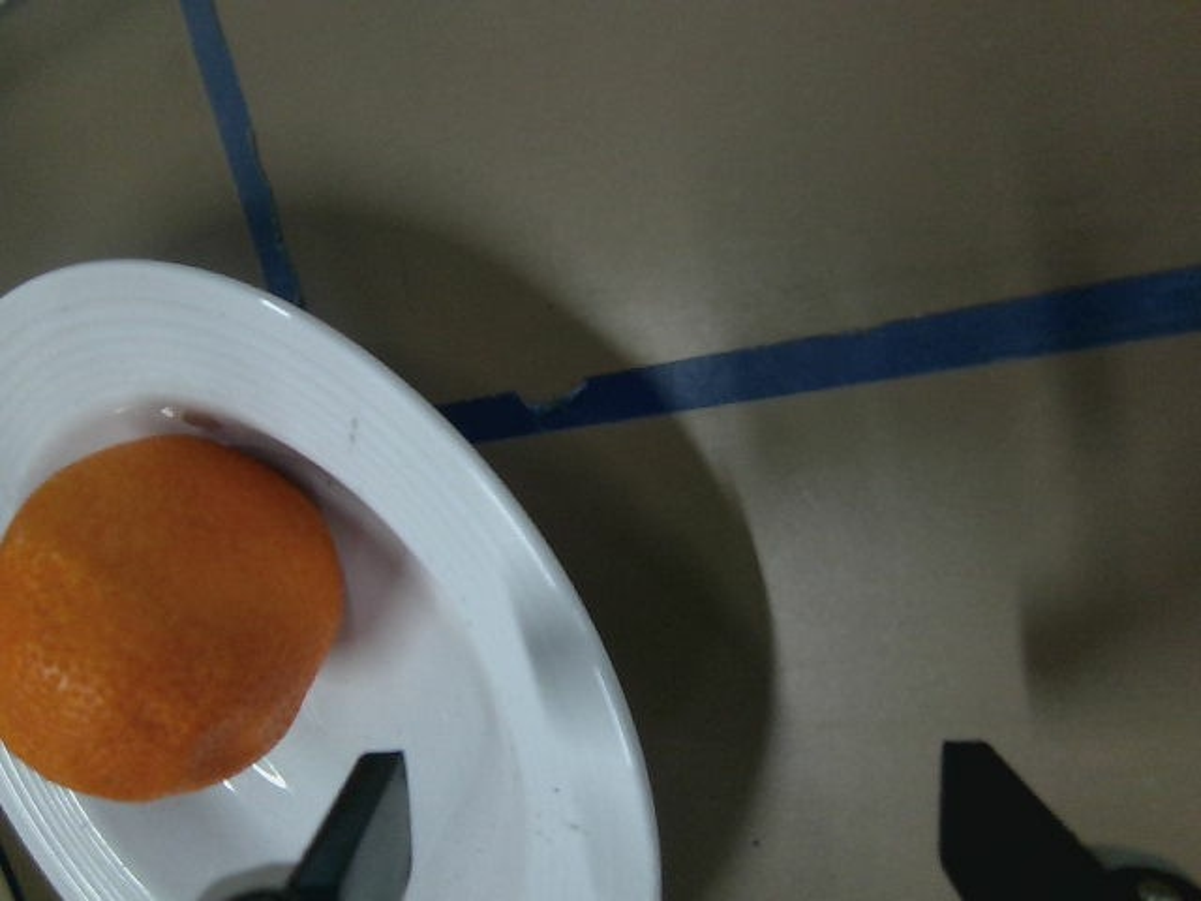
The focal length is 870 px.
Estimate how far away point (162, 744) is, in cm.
16.5
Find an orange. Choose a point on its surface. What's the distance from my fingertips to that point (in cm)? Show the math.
Where the fingertips would meet: pixel (670, 770), depth ≈ 16.0 cm
Orange: pixel (173, 577), depth ≈ 16.7 cm
Forward = object depth - fingertip depth = 16.7 - 16.0 = 0.7 cm
Right of the fingertips ≈ -9.5 cm
Down from the fingertips ≈ -3.4 cm
Straight-line distance = √(forward² + right² + down²) = √(0.7² + (-9.5)² + (-3.4)²) = 10.1 cm
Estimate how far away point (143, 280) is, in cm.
17.3
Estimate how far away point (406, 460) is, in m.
0.158
